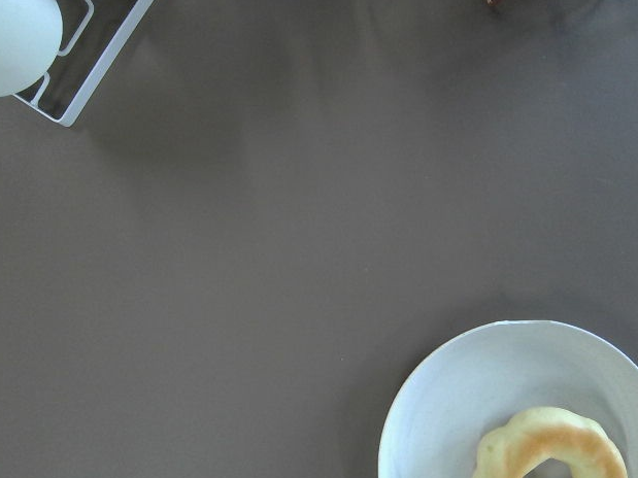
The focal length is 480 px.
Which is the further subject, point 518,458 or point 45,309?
point 45,309

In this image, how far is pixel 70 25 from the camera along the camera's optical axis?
1.133 feet

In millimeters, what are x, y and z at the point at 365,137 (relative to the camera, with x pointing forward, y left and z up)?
(348, -34, 74)

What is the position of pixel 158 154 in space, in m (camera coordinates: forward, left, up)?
(0.350, 0.118, 0.062)

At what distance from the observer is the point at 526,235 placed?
345mm

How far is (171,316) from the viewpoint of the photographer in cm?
34.7

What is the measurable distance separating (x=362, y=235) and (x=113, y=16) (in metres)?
0.241

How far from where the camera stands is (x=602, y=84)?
1.136 feet

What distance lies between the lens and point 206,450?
0.344m

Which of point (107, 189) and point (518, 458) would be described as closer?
point (518, 458)

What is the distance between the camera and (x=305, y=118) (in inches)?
13.75

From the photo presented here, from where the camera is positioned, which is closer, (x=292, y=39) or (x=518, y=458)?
(x=518, y=458)

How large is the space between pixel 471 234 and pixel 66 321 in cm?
30.1

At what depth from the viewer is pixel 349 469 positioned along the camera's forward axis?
34.3 centimetres

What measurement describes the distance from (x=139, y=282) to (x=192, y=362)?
0.227 ft

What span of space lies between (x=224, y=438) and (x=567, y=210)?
0.296 metres

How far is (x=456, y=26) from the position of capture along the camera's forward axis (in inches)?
13.74

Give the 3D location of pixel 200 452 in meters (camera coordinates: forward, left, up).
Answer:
(0.344, 0.085, -0.154)

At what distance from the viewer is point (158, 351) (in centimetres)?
34.7

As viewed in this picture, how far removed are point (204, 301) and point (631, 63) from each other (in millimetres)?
354

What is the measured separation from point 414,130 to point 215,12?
170mm
